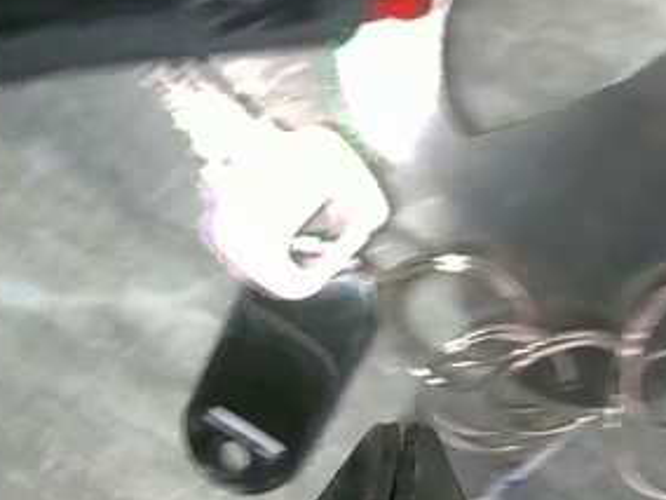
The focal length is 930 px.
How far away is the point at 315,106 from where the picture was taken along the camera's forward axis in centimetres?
14.5

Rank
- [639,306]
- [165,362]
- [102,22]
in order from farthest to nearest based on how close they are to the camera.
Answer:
1. [165,362]
2. [639,306]
3. [102,22]

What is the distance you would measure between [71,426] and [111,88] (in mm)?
61

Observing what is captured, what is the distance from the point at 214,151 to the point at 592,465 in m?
0.08

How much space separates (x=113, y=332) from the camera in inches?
6.44

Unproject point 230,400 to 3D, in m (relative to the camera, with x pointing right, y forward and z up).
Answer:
(-0.017, 0.159, -0.026)

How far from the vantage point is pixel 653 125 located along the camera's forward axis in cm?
13.2

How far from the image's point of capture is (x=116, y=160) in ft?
0.51

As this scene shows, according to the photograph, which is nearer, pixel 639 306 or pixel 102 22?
pixel 102 22

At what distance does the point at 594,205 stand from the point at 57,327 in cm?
9.4

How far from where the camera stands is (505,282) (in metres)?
0.14

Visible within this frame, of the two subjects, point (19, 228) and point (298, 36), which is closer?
point (298, 36)

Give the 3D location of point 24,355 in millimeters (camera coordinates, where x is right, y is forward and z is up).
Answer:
(-55, 170, -19)

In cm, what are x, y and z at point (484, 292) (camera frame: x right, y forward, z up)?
(2.4, 14.4, -0.7)

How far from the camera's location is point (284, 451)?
158mm

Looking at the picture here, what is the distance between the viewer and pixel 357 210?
14.7cm

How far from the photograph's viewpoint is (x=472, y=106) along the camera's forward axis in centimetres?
13.9

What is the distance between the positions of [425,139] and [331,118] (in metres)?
0.01

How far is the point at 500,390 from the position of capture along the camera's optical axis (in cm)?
14.7

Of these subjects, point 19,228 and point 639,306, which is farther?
point 19,228

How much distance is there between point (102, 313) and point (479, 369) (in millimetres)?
66

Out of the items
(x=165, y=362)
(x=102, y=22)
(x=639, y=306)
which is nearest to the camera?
(x=102, y=22)

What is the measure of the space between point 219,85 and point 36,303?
5.2 cm
